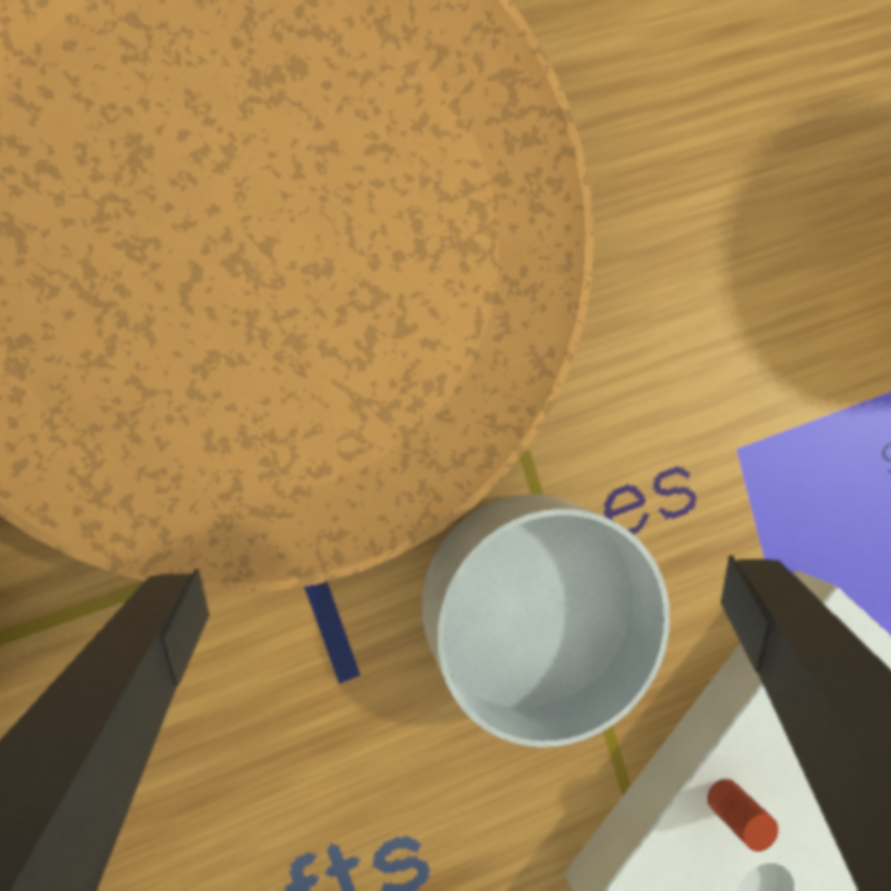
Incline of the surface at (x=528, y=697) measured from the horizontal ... 0°
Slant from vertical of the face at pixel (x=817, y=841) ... 90°
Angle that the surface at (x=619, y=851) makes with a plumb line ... 1°
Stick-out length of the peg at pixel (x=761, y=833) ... 15 mm
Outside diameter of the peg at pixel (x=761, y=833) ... 9 mm
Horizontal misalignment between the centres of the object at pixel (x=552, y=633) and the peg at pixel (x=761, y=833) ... 68 mm
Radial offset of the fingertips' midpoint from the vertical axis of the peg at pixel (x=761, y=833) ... 106 mm
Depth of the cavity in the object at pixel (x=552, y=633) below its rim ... 17 mm
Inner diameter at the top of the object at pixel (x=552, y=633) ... 52 mm
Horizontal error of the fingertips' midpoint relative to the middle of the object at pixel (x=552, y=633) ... 39 mm
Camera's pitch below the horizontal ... 78°
